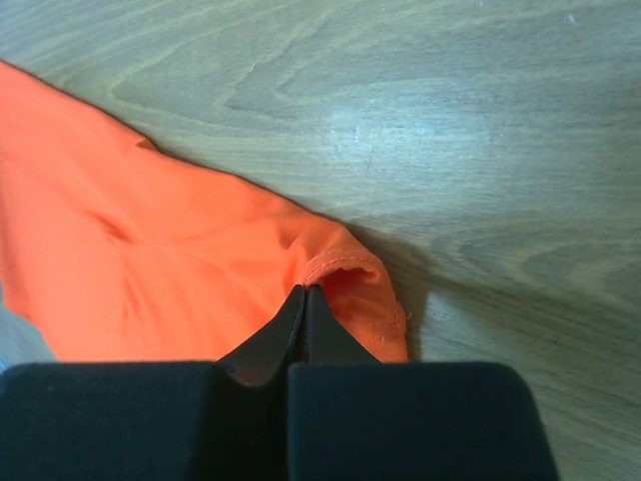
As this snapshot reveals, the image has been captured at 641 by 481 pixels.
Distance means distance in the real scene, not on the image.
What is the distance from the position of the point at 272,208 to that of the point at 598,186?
0.136 m

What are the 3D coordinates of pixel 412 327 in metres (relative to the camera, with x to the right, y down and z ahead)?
(0.038, 0.035, 0.168)

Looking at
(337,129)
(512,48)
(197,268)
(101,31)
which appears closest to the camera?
(512,48)

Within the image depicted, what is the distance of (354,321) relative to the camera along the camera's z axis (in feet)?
0.533

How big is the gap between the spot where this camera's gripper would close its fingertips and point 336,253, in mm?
20

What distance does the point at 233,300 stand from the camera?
9.12 inches

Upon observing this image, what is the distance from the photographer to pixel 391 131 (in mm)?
157

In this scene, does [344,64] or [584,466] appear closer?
[584,466]

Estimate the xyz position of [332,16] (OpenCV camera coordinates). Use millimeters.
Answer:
(4, -95, 164)

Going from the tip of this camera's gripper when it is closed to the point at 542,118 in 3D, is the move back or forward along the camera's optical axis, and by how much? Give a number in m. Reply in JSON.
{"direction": "back", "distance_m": 0.025}

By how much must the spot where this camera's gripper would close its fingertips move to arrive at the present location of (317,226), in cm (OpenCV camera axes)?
(0.3, -2.7, 3.1)

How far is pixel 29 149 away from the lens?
40.0 centimetres

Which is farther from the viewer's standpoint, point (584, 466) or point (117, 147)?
point (117, 147)

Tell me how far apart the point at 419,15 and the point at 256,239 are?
0.406ft

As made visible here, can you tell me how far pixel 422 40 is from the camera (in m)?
0.143

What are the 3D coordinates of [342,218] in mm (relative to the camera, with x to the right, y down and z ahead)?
(9, -11, 180)

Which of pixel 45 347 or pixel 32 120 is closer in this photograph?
pixel 32 120

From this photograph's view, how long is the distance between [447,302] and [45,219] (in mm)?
434

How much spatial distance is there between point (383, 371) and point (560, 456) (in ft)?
0.484

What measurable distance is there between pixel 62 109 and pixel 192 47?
18.9 cm

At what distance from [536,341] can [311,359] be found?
0.096m

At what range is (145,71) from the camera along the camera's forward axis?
25.7 centimetres

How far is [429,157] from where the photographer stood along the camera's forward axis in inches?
5.88

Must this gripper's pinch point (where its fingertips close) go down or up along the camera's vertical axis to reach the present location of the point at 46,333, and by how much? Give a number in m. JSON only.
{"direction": "down", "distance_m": 0.093}

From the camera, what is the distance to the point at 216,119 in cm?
22.2

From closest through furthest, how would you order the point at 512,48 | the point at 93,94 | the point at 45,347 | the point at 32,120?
the point at 512,48 < the point at 93,94 < the point at 32,120 < the point at 45,347

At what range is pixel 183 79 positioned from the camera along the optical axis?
0.234m
